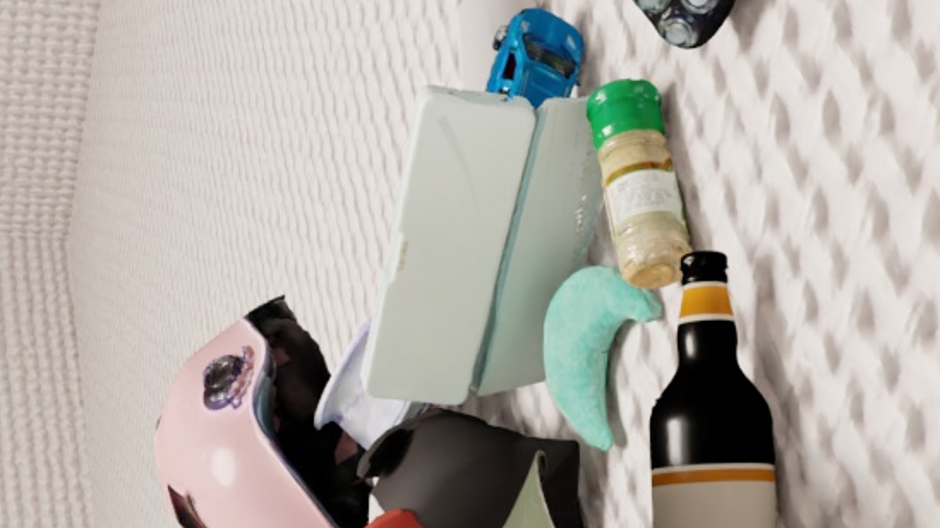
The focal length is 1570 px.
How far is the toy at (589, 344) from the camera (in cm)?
90.9
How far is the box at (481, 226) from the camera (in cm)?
91.2
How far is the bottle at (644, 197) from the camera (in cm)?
84.0
